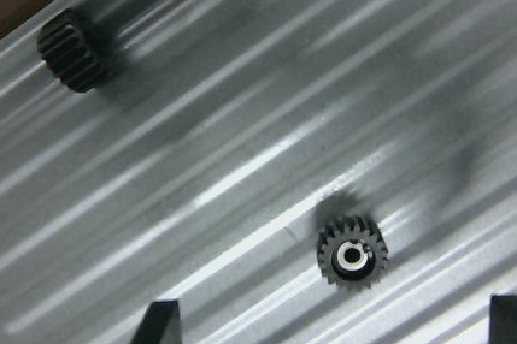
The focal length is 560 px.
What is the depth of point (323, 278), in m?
0.18
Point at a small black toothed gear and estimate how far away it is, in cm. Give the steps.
Pixel: (353, 261)
Opposite edges: (353, 215), (353, 289)
Apparent span = 289 − 215 = 74 px
Real span ≈ 2.2 cm
Distance from the camera = focal length × real span / apparent span = 560 × 2.2 / 74 = 16.6 cm
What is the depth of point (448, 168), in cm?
17.6
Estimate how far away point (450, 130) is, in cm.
17.5
